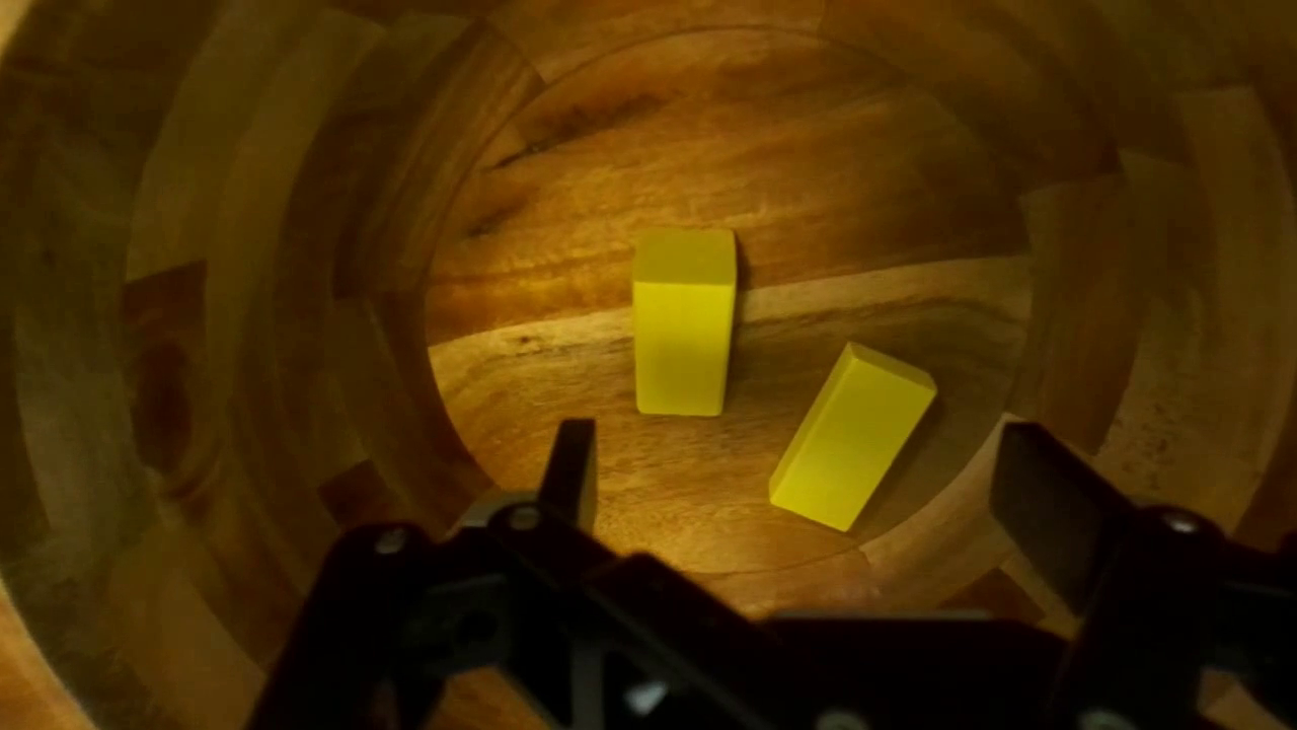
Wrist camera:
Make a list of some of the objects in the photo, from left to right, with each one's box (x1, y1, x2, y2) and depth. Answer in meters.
- wooden bowl: [0, 0, 1297, 730], 0.187 m
- yellow rectangular block: [633, 229, 737, 416], 0.208 m
- yellow rectangular block: [770, 343, 936, 531], 0.231 m

